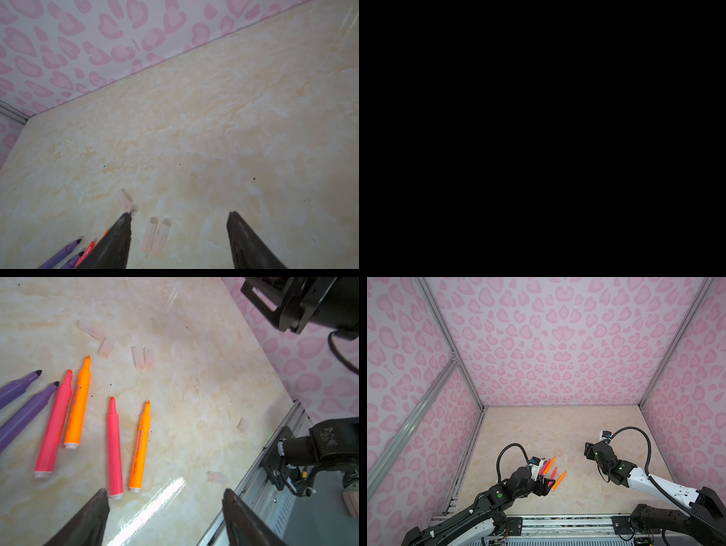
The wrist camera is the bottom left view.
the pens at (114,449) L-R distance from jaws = 5.9 cm to the left
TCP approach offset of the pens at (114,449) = 8.9 cm
